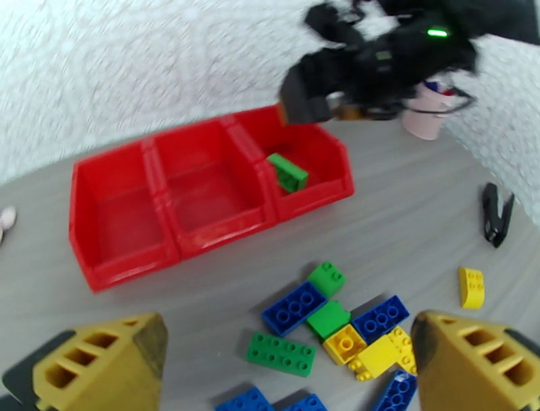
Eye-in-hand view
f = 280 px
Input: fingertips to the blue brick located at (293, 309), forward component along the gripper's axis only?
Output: The blue brick located at (293, 309) is 13.9 cm ahead.
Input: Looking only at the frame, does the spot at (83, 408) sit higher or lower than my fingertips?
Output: The spot at (83, 408) is lower in the frame.
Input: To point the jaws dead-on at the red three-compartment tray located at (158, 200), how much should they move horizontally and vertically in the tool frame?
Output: Aligning the claw with the red three-compartment tray located at (158, 200) in the gripper's own frame takes 13.4 cm left and 4.7 cm down.
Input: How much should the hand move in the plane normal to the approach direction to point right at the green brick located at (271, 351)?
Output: Jog 1.3 cm left and 15.8 cm down.
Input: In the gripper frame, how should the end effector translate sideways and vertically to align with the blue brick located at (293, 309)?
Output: To center the blue brick located at (293, 309) on the tool axis, the gripper moves 1.0 cm right and 15.0 cm down.
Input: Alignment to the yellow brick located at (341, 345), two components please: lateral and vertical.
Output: The offset is 5.7 cm right and 15.8 cm down.
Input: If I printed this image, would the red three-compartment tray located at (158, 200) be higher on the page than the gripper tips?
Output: Yes.
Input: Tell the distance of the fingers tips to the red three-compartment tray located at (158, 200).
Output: I'd put it at 23.7 cm.
